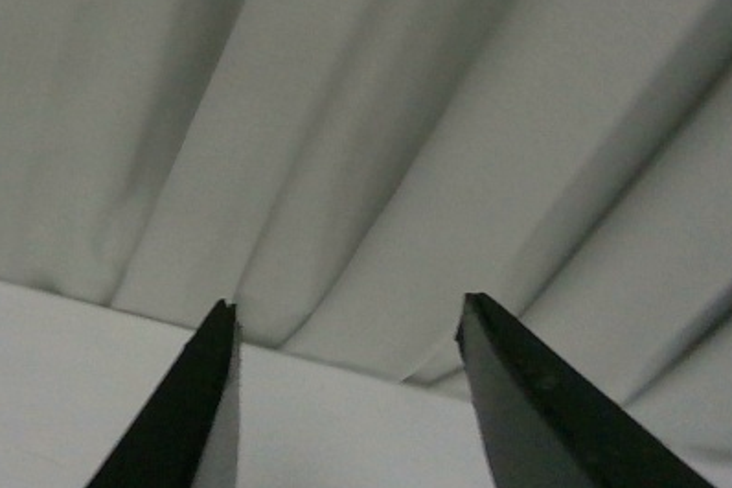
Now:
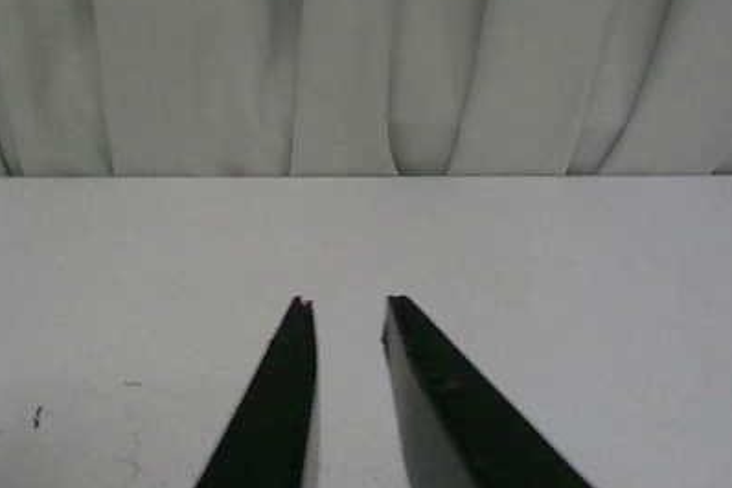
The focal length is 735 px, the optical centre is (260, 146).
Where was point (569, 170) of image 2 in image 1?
[409, 377]
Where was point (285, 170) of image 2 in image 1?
[107, 302]
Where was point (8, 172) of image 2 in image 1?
out of view
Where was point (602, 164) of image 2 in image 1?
[441, 381]
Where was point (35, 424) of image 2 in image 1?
out of view
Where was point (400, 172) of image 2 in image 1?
hidden
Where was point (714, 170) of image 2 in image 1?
hidden
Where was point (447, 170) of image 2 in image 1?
[282, 347]
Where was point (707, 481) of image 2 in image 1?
out of view
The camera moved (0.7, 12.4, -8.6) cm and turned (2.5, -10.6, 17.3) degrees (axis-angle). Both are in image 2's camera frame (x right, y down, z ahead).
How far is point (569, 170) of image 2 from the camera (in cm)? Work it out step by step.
Same point in image 1: (409, 377)
Lens distortion: small
Without the rotation = (409, 377) rotated by (-2.5, 10.6, -17.3) degrees = (633, 348)
Parallax in y = 348 - 170 = 178 px
Pixels from centre = 348 - 146 = 202 px
Depth = (focal length * move down - pixels from centre * move ahead) / parallax = (735 * 12.4 - 202 * (-8.6)) / 178 = (9114 - (-1737.2)) / 178 = 10851.2 / 178 = 61.0 cm
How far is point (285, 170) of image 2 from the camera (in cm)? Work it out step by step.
Same point in image 1: (107, 302)
Lens distortion: small
Without the rotation = (107, 302) rotated by (-2.5, 10.6, -17.3) degrees = (300, 351)
Parallax in y = 351 - 170 = 181 px
Pixels from centre = 351 - 146 = 205 px
Depth = (focal length * move down - pixels from centre * move ahead) / parallax = (735 * 12.4 - 205 * (-8.6)) / 181 = (9114 - (-1763)) / 181 = 10877 / 181 = 60.1 cm
